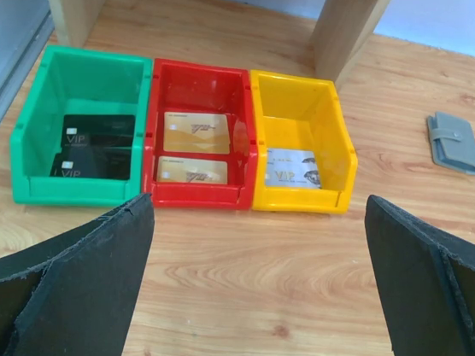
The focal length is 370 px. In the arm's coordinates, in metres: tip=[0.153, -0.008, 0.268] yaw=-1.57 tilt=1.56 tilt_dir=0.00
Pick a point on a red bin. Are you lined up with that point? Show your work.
Red bin: at (196, 197)
Where the gripper would land if it went straight down: (196, 342)
Offset right in the image ≈ -0.019 m
Offset up in the image ≈ 0.138 m
Image right, in the arm's axes = (cos(yaw), sin(yaw)) = (cos(-1.57), sin(-1.57)) = (0.001, -1.000)
Image up, in the arm's axes = (-sin(yaw), cos(yaw)) = (1.000, 0.001)
Move = offset right × image right + offset up × image up = -0.019 × (0.001, -1.000) + 0.138 × (1.000, 0.001) = (0.138, 0.019) m
New position = tip + move = (0.153, -0.008) + (0.138, 0.019) = (0.291, 0.011) m
Length of the move = √(0.138² + 0.019²) = 0.139 m
Lined up (within 0.02 m)? 0.139 ≥ 0.02, so no
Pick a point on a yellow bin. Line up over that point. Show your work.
Yellow bin: at (299, 198)
Where the gripper would land if it went straight down: (196, 342)
Offset right in the image ≈ 0.098 m
Offset up in the image ≈ 0.151 m
Image right, in the arm's axes = (cos(yaw), sin(yaw)) = (cos(-1.57), sin(-1.57)) = (0.001, -1.000)
Image up, in the arm's axes = (-sin(yaw), cos(yaw)) = (1.000, 0.001)
Move = offset right × image right + offset up × image up = 0.098 × (0.001, -1.000) + 0.151 × (1.000, 0.001) = (0.151, -0.098) m
New position = tip + move = (0.153, -0.008) + (0.151, -0.098) = (0.304, -0.106) m
Length of the move = √(0.151² + (-0.098)²) = 0.180 m
Lined up before moving (within 0.02 m)? 0.180 ≥ 0.02, so no
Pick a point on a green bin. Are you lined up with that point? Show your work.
Green bin: at (77, 193)
Where the gripper would land if it went straight down: (196, 342)
Offset right in the image ≈ -0.139 m
Offset up in the image ≈ 0.123 m
Image right, in the arm's axes = (cos(yaw), sin(yaw)) = (cos(-1.57), sin(-1.57)) = (0.001, -1.000)
Image up, in the arm's axes = (-sin(yaw), cos(yaw)) = (1.000, 0.001)
Move = offset right × image right + offset up × image up = -0.139 × (0.001, -1.000) + 0.123 × (1.000, 0.001) = (0.123, 0.139) m
New position = tip + move = (0.153, -0.008) + (0.123, 0.139) = (0.276, 0.131) m
Length of the move = √(0.123² + 0.139²) = 0.186 m
Lined up (within 0.02 m)? 0.186 ≥ 0.02, so no
